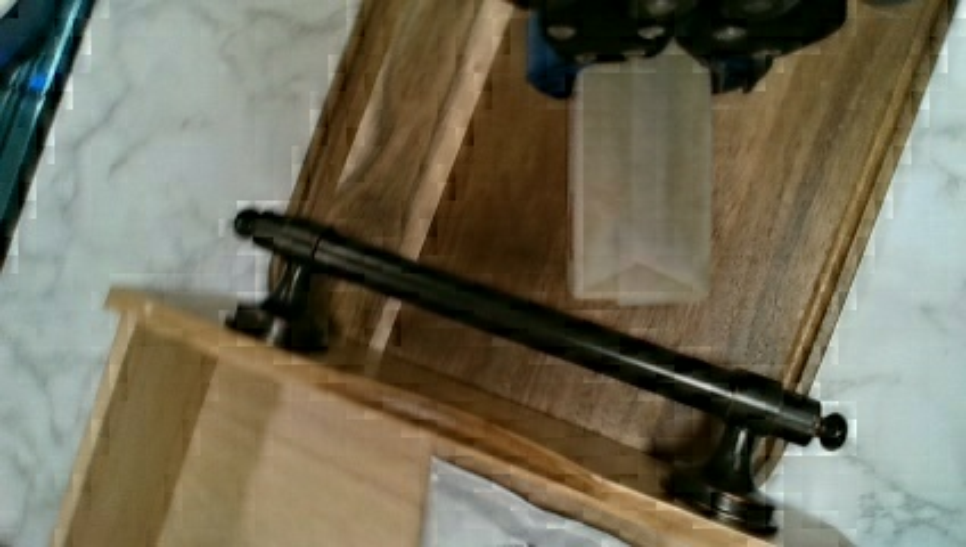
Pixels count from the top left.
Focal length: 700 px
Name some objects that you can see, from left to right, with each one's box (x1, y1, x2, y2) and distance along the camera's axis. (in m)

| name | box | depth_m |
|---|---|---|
| dark blue plastic object | [0, 0, 93, 267] | 0.495 |
| wooden drawer | [55, 289, 766, 547] | 0.431 |
| brown wooden board | [292, 0, 950, 454] | 0.375 |

